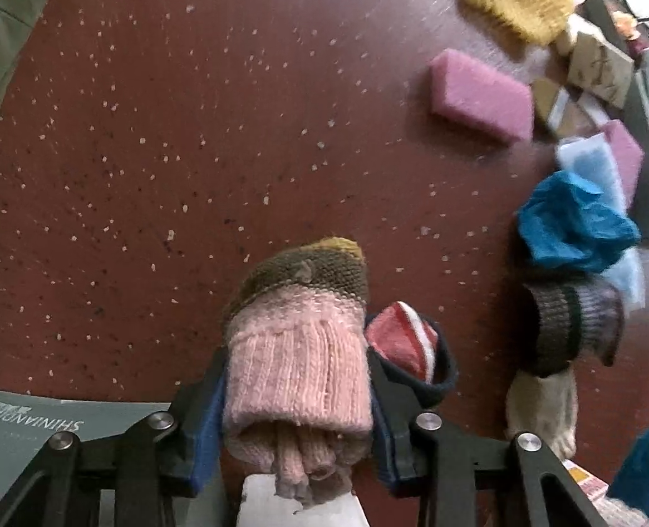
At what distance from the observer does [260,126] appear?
16.4 cm

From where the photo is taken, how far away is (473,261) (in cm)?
18.8

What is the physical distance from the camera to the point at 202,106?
158mm

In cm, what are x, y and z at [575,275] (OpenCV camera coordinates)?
(15.2, 0.7, 16.6)

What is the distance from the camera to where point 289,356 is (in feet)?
0.268

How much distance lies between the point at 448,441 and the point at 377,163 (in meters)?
0.144

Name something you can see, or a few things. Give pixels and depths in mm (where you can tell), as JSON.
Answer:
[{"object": "grey striped sock", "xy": [571, 327], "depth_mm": 153}, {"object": "red speckled table", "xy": [159, 121], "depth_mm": 153}, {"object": "rolled pink knitted sock", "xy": [301, 377], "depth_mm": 77}, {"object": "beige sock", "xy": [543, 405], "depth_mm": 164}, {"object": "red striped sock", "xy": [409, 344], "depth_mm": 148}, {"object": "green booklet", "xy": [14, 433]}]

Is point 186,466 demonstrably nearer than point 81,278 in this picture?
Yes

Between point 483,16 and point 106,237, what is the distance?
30.0 cm

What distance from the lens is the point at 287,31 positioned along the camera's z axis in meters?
0.166

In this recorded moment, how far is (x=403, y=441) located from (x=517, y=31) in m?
0.285

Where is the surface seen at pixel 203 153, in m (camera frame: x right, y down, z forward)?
(-0.060, -0.056, 0.159)

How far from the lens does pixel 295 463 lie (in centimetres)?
7.3

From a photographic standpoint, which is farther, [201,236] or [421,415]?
[201,236]

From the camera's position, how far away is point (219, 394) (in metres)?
0.083

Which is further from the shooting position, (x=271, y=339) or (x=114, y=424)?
(x=114, y=424)

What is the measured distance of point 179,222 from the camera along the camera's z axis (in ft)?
0.516

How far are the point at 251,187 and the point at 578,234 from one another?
18.6cm
